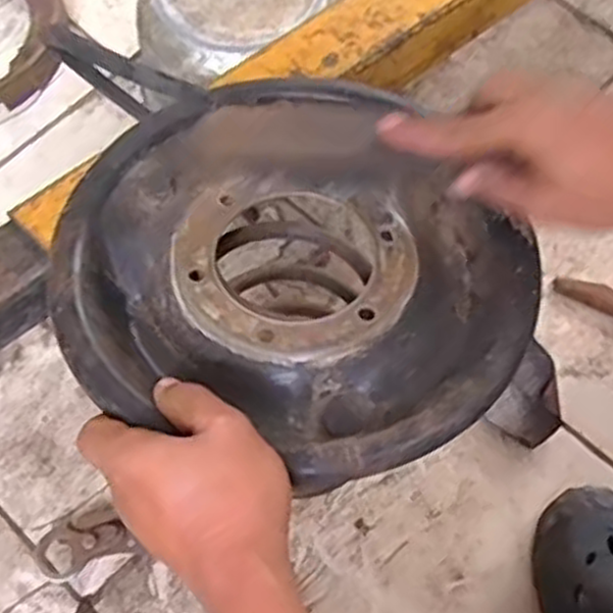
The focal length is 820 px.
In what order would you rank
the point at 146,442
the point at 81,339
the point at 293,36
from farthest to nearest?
the point at 293,36 → the point at 81,339 → the point at 146,442

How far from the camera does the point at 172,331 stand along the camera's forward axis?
45.5 cm

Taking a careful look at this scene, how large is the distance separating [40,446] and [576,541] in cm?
47.0

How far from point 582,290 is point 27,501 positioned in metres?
0.553

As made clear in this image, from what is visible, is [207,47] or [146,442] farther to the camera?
[207,47]

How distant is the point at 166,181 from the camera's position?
484mm

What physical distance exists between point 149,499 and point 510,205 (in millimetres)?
249

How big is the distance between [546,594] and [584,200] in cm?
37.5

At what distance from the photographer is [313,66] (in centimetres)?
70.0

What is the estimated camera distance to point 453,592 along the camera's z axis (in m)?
0.684

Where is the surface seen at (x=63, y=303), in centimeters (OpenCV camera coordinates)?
(-13.2, -0.2, 44.0)

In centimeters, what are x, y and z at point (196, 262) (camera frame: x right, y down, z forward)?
(-6.3, -2.5, 46.7)

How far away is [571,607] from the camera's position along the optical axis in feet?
2.062

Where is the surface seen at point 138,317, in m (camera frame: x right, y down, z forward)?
(-0.097, 0.007, 0.469)

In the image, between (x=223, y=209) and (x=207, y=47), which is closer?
(x=223, y=209)

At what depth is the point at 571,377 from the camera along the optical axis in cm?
75.9

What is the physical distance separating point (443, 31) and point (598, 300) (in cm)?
29.1

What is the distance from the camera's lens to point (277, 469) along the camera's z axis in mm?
372

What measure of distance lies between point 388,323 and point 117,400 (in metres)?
0.149

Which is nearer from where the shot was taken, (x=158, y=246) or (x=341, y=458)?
(x=341, y=458)

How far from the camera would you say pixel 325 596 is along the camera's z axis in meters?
0.687

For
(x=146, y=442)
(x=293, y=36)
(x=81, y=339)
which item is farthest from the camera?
(x=293, y=36)

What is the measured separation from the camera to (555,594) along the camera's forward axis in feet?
2.105
